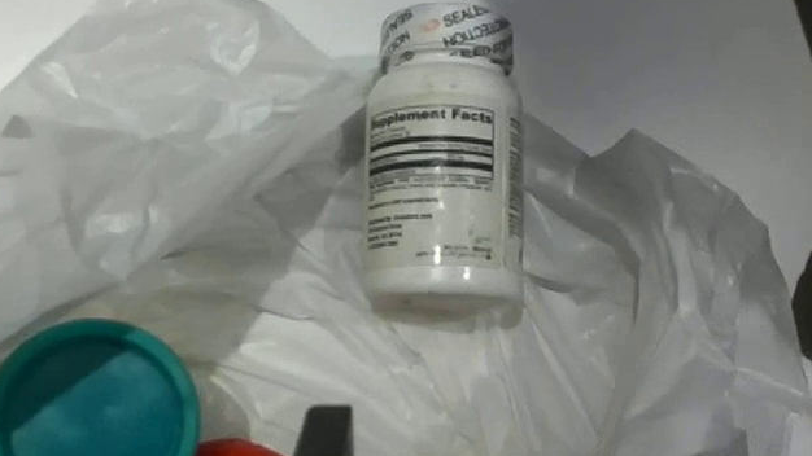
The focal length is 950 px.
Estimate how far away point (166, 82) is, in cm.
24.3
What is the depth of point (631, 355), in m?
0.304
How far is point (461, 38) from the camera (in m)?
0.266
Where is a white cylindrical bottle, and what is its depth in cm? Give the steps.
Pixel: (445, 187)
Edge pixels: (364, 157), (523, 160)
Span in the image = sqrt((523 - 364)^2 + (160 - 157)^2) = 159 px
True span ≈ 4.4 cm
Distance = focal length * true span / span in the image = 950 * 4.4 / 159 = 26.3 cm
